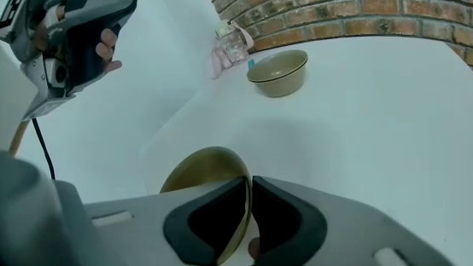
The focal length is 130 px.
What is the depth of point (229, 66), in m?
0.546
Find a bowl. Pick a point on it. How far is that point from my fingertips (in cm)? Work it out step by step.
Where the fingertips would meet: at (243, 174), depth ≈ 10.7 cm
Bowl: at (275, 67), depth ≈ 27.5 cm
Ahead = object depth - fingertip depth = 27.5 - 10.7 = 16.8 cm
Right of the fingertips ≈ 6.0 cm
Down from the fingertips ≈ -15.8 cm
Total distance = √(ahead² + right² + down²) = √(16.8² + 6.0² + (-15.8)²) = 23.8 cm
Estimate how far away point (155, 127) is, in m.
0.412
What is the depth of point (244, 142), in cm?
20.0
